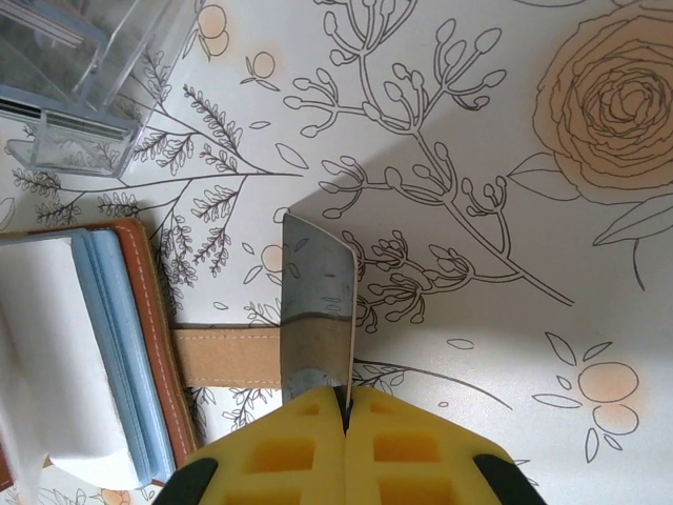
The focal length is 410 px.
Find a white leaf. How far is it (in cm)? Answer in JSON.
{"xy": [538, 174], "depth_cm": 9.5}
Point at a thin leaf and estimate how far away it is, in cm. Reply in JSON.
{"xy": [650, 218], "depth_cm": 8.9}
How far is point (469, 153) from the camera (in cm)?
9.9
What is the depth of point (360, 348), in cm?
12.2
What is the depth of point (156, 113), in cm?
12.8
